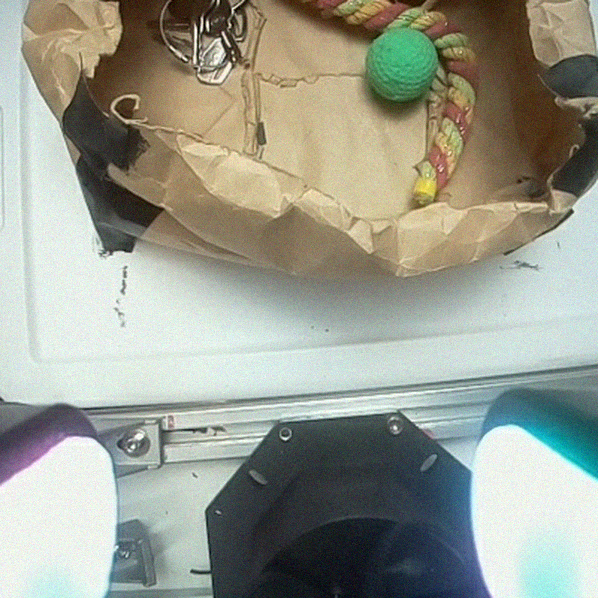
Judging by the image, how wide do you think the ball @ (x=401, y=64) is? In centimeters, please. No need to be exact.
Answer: 4 cm
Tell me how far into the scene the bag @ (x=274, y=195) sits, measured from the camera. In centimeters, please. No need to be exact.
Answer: 20 cm
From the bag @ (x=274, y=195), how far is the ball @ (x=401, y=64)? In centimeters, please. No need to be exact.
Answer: 14 cm
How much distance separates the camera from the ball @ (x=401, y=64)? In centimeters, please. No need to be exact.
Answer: 29 cm
